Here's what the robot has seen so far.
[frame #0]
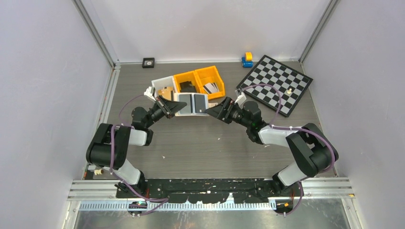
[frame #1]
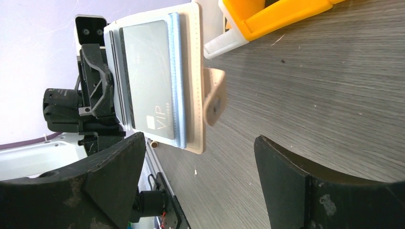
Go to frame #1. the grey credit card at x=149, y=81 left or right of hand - Left
